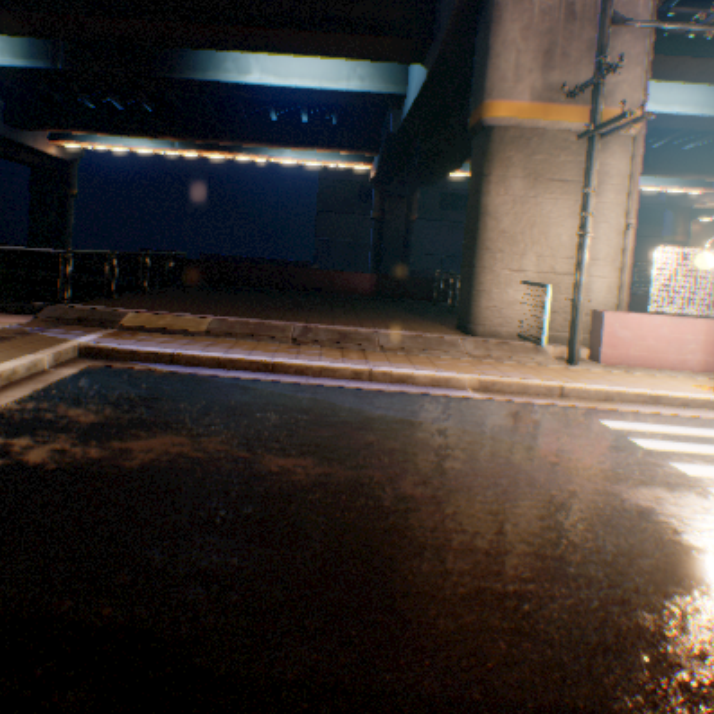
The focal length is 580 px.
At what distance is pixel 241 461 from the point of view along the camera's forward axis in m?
5.13

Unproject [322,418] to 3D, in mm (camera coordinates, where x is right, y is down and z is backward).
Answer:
(-405, 660, -6691)

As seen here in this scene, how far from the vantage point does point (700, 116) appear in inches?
833

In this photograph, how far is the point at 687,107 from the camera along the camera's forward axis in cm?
2105

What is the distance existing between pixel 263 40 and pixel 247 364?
11.8m

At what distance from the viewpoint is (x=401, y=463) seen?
5526 millimetres

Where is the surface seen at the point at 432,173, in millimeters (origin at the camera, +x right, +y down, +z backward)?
(3948, -9688, -29544)

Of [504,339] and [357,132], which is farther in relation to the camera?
[357,132]

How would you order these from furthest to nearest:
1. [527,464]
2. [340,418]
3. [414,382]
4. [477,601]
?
[414,382] → [340,418] → [527,464] → [477,601]

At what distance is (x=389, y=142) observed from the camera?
92.7 feet

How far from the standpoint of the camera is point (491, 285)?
1226 centimetres

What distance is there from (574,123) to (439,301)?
31.1ft

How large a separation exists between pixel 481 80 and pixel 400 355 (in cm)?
638

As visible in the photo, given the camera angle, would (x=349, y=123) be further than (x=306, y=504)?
Yes

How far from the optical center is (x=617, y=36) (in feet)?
37.4

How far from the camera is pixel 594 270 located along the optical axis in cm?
1230

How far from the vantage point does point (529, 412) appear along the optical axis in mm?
7936

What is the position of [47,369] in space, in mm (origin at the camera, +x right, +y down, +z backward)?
(-4155, 158, -7518)

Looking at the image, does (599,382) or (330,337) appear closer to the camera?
(599,382)

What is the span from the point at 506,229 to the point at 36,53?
18999mm

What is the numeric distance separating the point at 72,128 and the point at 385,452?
3313cm

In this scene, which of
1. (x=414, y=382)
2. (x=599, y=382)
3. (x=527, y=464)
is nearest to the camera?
(x=527, y=464)

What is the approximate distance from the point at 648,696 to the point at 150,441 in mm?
4082
